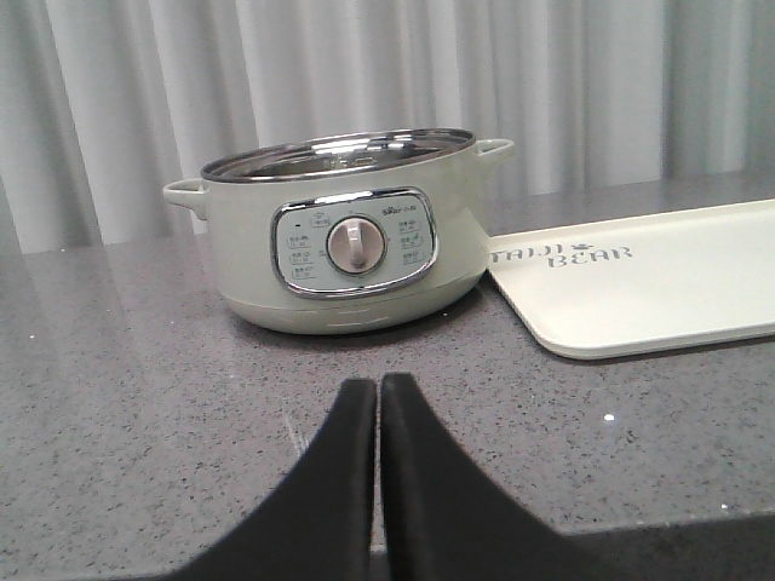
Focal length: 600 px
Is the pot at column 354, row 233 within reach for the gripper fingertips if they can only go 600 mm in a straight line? Yes
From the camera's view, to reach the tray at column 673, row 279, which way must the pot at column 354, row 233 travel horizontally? Right
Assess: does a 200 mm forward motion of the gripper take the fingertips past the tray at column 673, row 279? No
